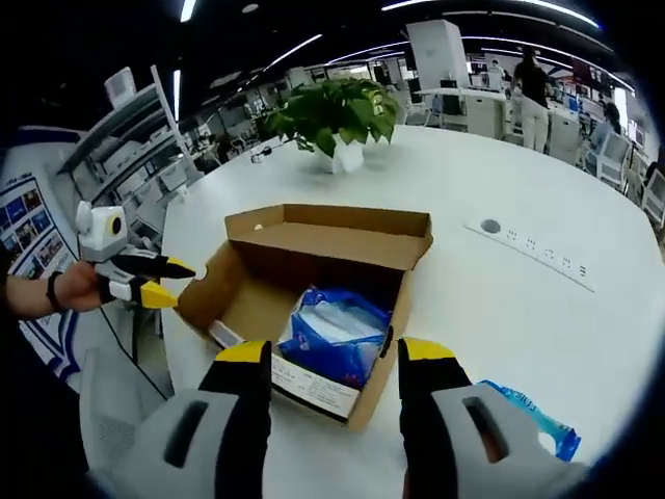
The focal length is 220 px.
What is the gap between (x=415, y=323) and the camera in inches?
9.79

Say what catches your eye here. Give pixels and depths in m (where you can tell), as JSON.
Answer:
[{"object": "box", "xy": [333, 235], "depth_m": 0.344}, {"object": "socket strip", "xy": [532, 252]}, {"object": "potted plant", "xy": [340, 113], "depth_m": 0.476}]

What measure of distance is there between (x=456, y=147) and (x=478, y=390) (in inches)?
30.08

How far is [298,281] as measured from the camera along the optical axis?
1.050 feet

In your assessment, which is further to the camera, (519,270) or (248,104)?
(248,104)

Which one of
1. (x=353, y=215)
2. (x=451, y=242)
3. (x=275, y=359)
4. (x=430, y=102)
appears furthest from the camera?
(x=430, y=102)

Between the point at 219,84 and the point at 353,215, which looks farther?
the point at 219,84

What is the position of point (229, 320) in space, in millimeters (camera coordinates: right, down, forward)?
(-173, 124, 319)

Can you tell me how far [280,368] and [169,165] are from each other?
2.281 metres

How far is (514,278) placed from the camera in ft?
0.780

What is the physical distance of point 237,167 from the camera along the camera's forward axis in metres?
1.140

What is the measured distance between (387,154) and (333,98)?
288mm

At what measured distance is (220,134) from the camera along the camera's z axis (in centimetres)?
468.5

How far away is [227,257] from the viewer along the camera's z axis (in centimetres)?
33.6

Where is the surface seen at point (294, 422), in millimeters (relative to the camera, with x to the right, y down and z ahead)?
(-45, 204, 189)

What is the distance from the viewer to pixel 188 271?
0.853 feet

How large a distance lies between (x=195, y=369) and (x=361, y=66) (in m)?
6.518

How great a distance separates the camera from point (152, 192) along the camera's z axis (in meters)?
1.563
